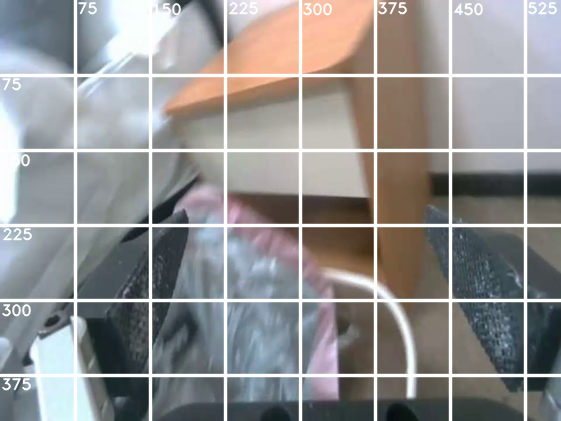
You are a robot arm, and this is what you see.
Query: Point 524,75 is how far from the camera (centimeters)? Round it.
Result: 54 centimetres.
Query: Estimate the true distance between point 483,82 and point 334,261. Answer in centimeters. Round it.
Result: 43 centimetres.
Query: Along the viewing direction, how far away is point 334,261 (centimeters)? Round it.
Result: 68 centimetres.
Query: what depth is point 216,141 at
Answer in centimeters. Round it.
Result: 55 centimetres.
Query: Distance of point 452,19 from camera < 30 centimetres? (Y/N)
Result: N.
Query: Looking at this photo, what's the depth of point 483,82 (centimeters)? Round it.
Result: 58 centimetres.
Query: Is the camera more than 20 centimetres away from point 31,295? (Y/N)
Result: Y.
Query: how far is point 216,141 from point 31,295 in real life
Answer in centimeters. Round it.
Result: 33 centimetres.
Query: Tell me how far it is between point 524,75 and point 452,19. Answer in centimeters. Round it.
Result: 16 centimetres.
